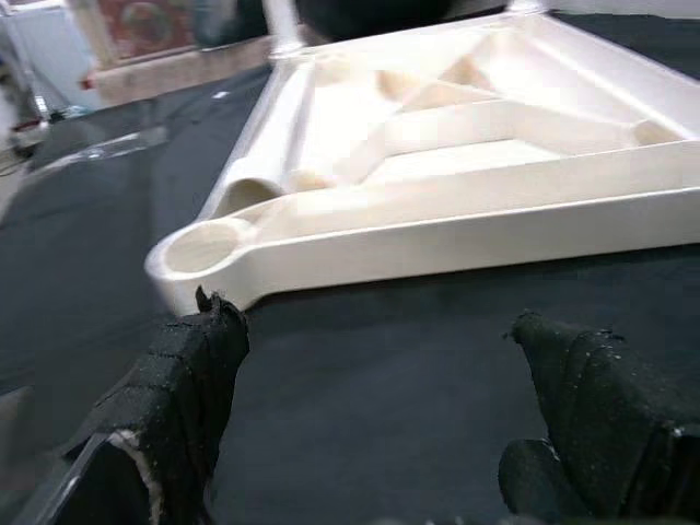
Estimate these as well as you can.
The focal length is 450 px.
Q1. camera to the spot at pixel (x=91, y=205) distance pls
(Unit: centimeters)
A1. 41 centimeters

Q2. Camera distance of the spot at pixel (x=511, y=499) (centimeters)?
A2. 9 centimeters

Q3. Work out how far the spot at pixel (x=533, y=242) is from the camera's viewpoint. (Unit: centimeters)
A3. 24 centimeters

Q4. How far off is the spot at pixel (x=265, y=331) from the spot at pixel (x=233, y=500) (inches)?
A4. 3 inches

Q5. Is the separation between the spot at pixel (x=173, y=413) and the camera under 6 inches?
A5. Yes

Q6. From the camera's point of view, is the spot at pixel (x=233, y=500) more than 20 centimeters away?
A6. No

